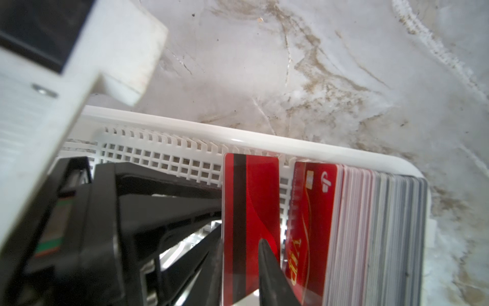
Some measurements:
wrist view, fingers at the red credit card seen at (250, 186), up or down? up
Along the gripper's forward direction, how far do the fingertips have left to the red credit card seen at (250, 186)? I need it in centimeters. Leave out the unit. 1.6
